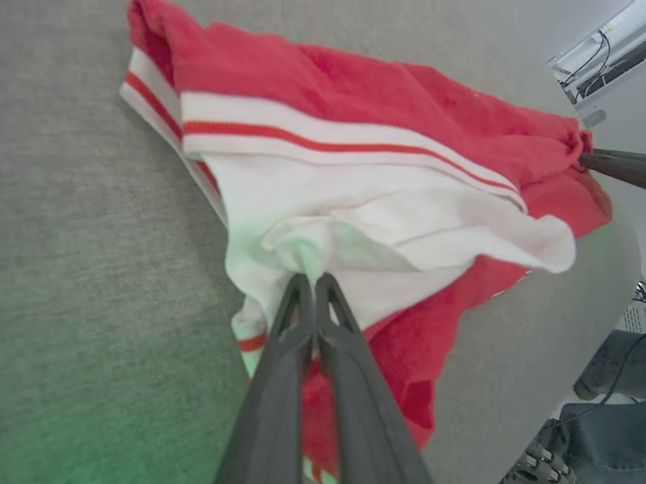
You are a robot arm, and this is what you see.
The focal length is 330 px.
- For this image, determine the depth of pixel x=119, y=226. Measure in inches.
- 4.3 inches.
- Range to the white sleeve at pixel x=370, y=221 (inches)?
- 5.2 inches.
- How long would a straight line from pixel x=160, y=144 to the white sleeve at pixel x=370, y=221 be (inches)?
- 3.4 inches.
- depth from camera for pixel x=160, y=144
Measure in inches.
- 4.9 inches.
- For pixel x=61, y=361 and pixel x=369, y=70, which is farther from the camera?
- Pixel x=369, y=70.
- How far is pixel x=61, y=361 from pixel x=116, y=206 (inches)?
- 2.0 inches.
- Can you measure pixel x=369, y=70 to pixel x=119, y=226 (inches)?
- 5.4 inches.
